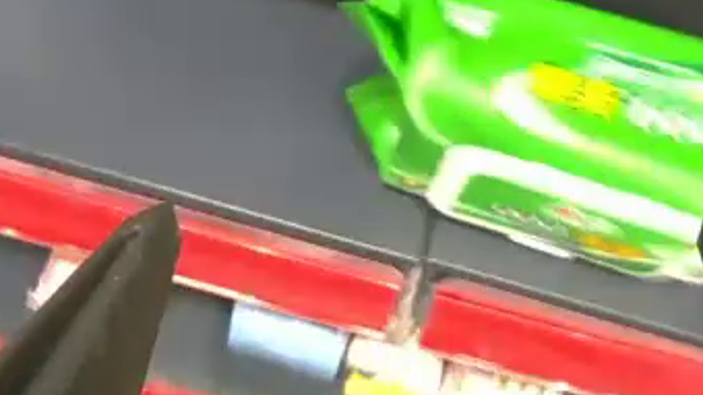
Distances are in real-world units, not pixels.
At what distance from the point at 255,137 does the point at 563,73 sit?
15.4 centimetres

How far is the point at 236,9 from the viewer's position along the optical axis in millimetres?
383

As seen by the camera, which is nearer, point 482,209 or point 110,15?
point 482,209

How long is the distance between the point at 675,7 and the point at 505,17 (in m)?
0.228

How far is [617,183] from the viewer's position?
0.249 m

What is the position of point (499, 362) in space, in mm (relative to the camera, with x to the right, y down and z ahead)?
(71, 81, 325)

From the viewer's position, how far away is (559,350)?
31.6 cm

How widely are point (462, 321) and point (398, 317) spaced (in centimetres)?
3.1

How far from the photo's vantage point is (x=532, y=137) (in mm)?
244

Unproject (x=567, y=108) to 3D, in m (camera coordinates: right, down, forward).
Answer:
(0.077, -0.032, 0.247)

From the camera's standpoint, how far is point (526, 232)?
304mm

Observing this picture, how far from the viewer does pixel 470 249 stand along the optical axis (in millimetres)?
322

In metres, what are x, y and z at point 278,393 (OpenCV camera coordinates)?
(-0.075, 0.199, 0.680)

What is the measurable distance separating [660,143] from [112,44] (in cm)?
26.6

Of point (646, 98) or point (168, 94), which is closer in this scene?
point (646, 98)

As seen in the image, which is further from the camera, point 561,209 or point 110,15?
point 110,15

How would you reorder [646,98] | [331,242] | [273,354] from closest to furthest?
[646,98] < [331,242] < [273,354]

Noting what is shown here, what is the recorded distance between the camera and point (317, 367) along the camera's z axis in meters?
0.678

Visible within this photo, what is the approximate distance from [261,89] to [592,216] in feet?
0.590

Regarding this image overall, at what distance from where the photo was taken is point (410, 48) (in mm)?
247

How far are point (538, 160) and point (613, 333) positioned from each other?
11.1 cm

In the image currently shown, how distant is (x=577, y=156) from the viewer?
245mm

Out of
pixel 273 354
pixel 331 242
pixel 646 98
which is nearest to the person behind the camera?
pixel 646 98
